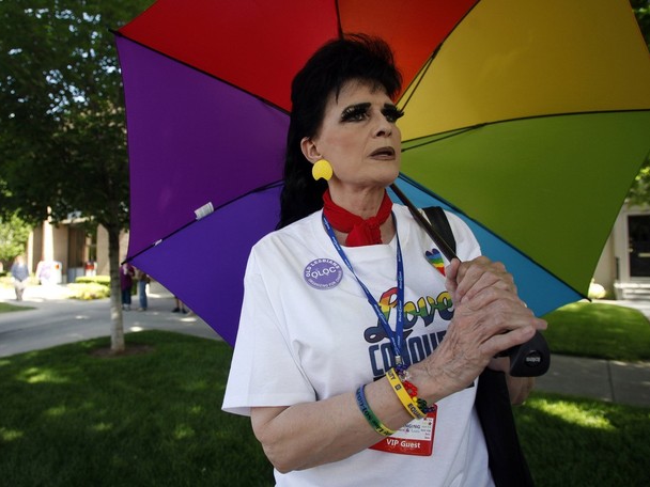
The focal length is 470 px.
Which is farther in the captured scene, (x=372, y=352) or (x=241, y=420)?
(x=241, y=420)

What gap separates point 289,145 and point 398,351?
2.99 feet

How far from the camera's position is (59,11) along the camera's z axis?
5996mm

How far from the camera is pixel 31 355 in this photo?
303 inches

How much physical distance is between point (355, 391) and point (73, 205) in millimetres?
7231

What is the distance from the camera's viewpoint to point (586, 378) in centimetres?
611

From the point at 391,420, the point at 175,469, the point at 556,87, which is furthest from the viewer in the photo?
the point at 175,469

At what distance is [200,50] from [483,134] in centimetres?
119

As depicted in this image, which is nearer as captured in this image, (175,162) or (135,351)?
(175,162)

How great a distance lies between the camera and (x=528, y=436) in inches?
165

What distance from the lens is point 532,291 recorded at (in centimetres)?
206

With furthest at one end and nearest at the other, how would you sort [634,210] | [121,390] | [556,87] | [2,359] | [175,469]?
1. [634,210]
2. [2,359]
3. [121,390]
4. [175,469]
5. [556,87]

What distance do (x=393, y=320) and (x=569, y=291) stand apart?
1.17 metres

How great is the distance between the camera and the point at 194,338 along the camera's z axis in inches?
359

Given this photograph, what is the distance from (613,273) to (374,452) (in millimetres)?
19045

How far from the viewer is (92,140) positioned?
6692mm

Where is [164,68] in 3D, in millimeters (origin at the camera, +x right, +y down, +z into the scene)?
(-646, -702, 1872)

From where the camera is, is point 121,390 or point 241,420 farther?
point 121,390

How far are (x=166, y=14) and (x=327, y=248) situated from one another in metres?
1.13

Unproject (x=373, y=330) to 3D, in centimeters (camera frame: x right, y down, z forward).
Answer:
(14, 24, 130)

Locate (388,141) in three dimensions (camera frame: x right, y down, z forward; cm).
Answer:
(21, -33, 152)

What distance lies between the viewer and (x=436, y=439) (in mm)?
1309

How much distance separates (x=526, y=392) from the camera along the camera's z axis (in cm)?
159
